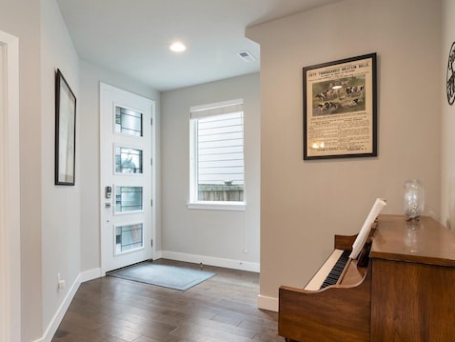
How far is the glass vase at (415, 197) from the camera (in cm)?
184.8
